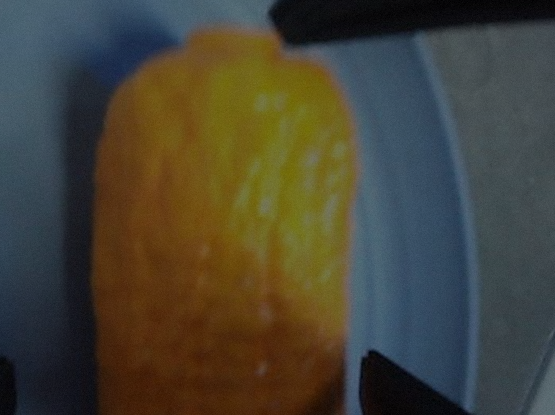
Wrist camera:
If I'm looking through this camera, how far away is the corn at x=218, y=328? 11.1cm
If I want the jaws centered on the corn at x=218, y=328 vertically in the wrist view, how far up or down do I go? up 1.4cm
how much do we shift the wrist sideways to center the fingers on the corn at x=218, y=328 right 0.3cm
